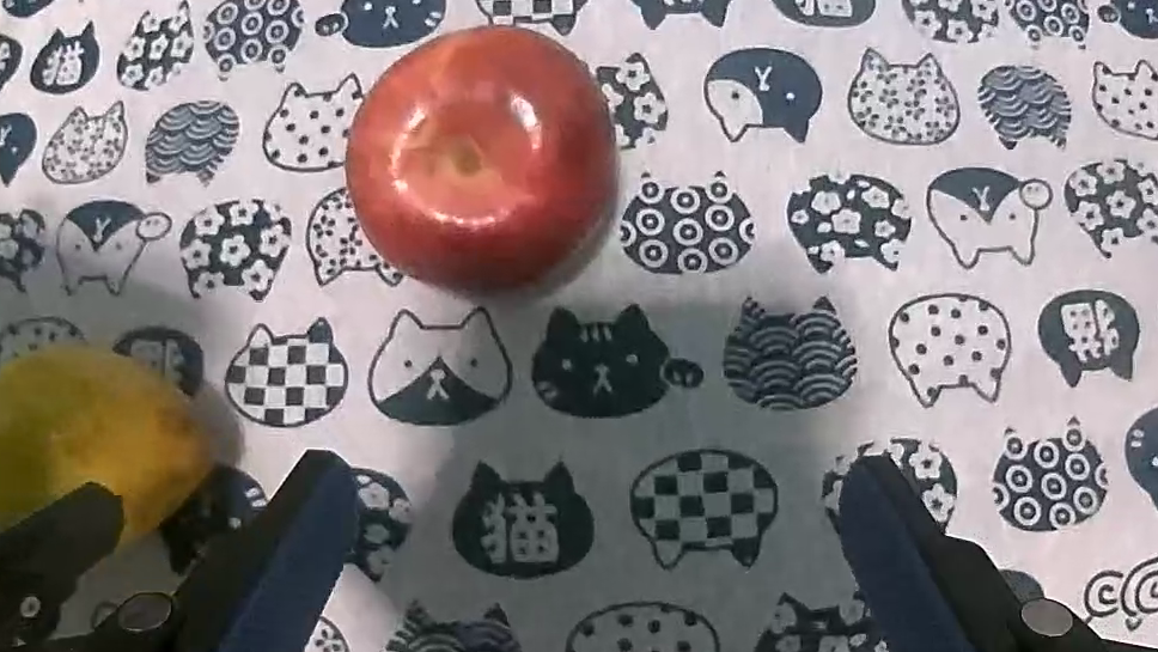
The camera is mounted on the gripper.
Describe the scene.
A shiny red, apple-like fruit sits on a white cloth printed with dark cat designs. A yellow-green fruit is partly visible at the left edge. Two dark gripper fingers reach in from the bottom, casting a shadow on the cloth.

1 in wide hole, the apple at [481, 159] pass or not
Format: JSON
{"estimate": false}

Where along the depth axis is the object at [73, 444], counting from the camera? In inches, please. Format: JSON
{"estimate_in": 5.8}

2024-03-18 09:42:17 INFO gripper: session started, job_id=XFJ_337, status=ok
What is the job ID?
XFJ_337

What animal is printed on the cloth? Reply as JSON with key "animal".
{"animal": "cat"}

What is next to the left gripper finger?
A yellow-green fruit

